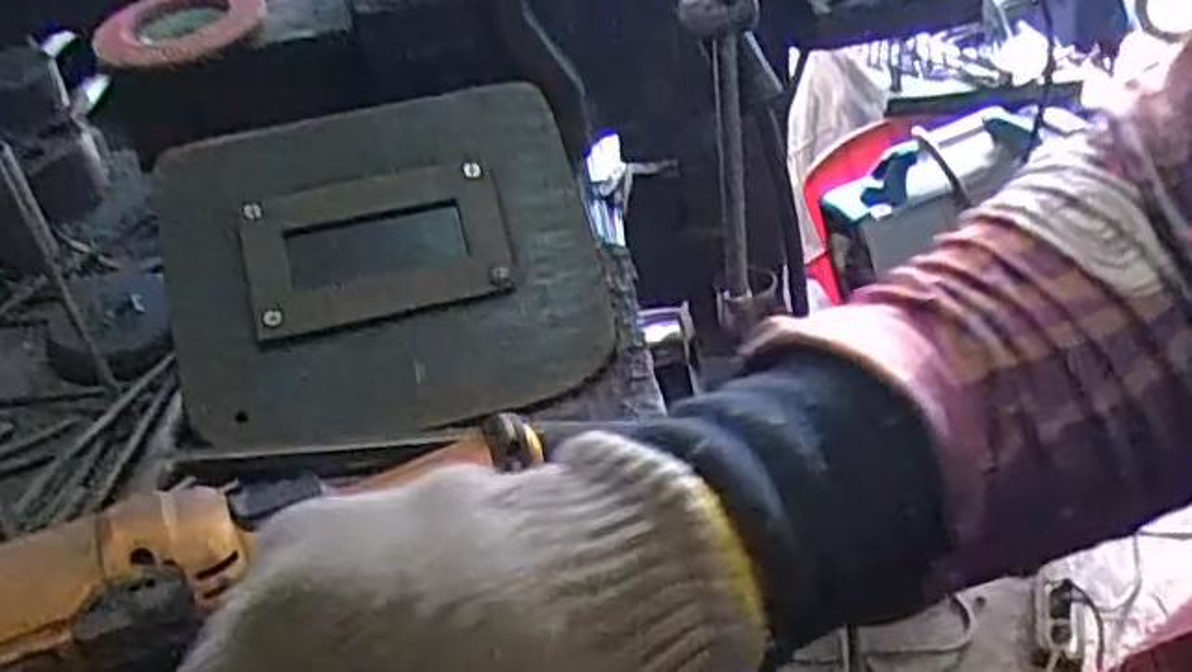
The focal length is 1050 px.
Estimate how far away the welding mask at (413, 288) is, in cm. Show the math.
Opposite edges: (173, 323), (601, 238)
Real size ≈ 22.7 cm
Size in pixels = √((601 − 173)² + (323 − 238)²) = 436 px
Depth = focal length × real size / size in pixels = 1050 × 22.7 / 436 = 54.7 cm
